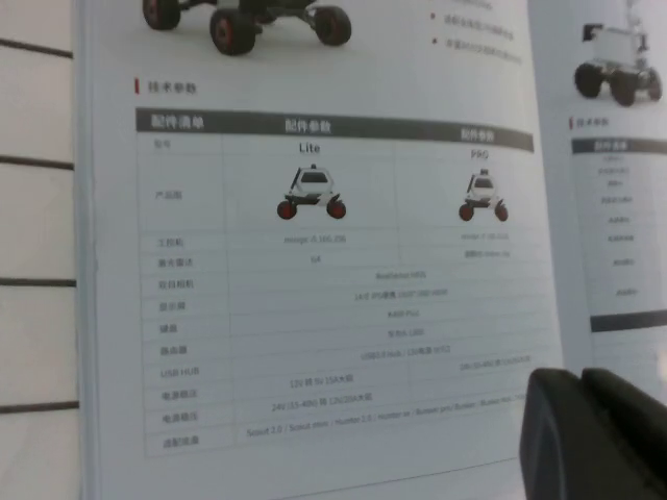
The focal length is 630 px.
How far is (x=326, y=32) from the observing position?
25.7 cm

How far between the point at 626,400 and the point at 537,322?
0.623 feet

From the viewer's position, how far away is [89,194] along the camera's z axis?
22.9cm

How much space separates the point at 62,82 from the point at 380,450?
0.593 feet

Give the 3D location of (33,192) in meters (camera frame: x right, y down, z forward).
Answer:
(-0.104, -0.023, 0.223)

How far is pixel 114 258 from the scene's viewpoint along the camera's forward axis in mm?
220

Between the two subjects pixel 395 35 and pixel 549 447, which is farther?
pixel 395 35

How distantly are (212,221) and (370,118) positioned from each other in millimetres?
80

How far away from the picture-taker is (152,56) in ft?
0.76

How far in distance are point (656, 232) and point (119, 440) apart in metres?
0.27

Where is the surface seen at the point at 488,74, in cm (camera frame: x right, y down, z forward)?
(7.2, -8.4, 28.7)

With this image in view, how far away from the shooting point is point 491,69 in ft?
0.95

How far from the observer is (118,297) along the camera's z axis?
0.715ft

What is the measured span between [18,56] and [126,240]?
7.8 cm

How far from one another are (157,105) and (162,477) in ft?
0.43

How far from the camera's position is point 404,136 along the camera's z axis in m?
0.26

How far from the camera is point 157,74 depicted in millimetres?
232

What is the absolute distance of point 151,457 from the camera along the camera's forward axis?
21.2cm

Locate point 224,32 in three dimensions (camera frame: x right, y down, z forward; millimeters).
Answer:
(-40, -86, 241)

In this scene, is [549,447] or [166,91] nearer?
[549,447]
